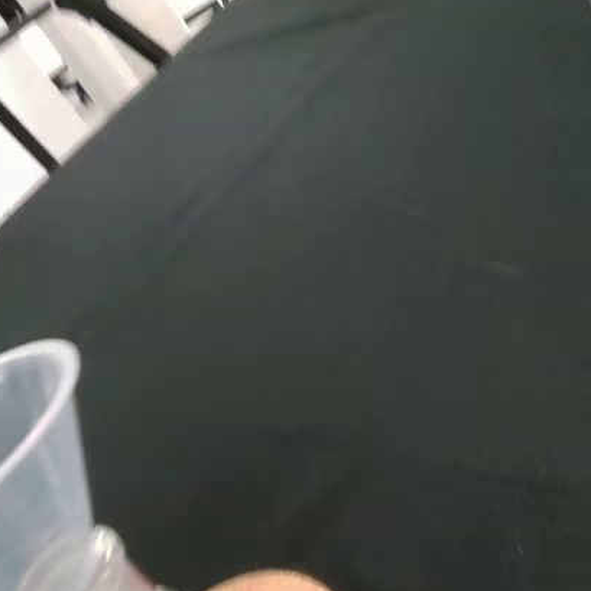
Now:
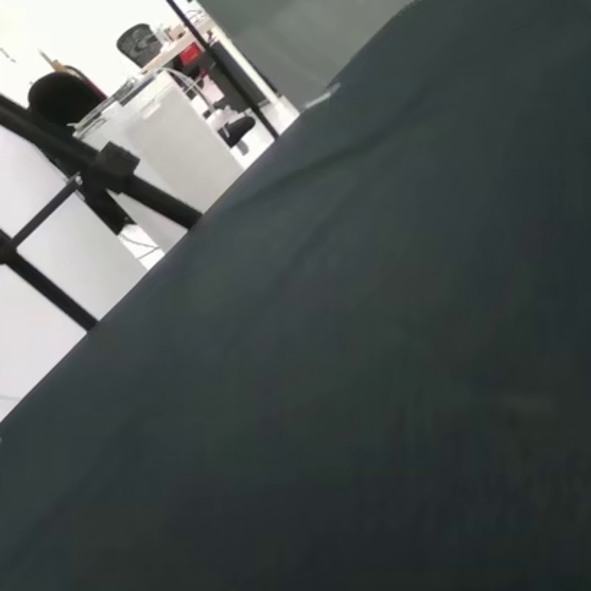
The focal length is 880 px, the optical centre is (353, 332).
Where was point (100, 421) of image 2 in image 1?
[104, 239]
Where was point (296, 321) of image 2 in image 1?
[293, 174]
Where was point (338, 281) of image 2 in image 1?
[329, 143]
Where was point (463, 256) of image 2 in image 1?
[442, 139]
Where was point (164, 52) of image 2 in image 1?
out of view
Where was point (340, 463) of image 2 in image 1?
[348, 290]
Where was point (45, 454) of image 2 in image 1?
[51, 262]
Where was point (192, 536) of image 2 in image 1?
[225, 335]
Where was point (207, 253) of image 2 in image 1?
[185, 95]
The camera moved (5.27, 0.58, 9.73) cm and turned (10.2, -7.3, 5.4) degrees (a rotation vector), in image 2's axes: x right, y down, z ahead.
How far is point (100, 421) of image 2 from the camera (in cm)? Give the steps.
In image 1: (104, 239)
Lens distortion: small
Without the rotation = (104, 239) rotated by (-10.2, 7.3, -5.4) degrees = (222, 414)
Parallax in x = 222 - 100 = 122 px
Pixels from centre = 222 - 353 = -131 px
Depth = (focal length * move right - pixels from centre * move ahead) / parallax = (880 * 5.27 - (-131) * 9.73) / 122 = (4637.6 - (-1274.63)) / 122 = 5912.23 / 122 = 48.5 cm
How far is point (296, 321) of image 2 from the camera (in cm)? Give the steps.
In image 1: (293, 174)
Lens distortion: small
Without the rotation = (293, 174) rotated by (-10.2, 7.3, -5.4) degrees = (398, 333)
Parallax in x = 398 - 296 = 102 px
Pixels from centre = 398 - 353 = 45 px
Depth = (focal length * move right - pixels from centre * move ahead) / parallax = (880 * 5.27 - 45 * 9.73) / 102 = (4637.6 - 437.85) / 102 = 4199.75 / 102 = 41.2 cm
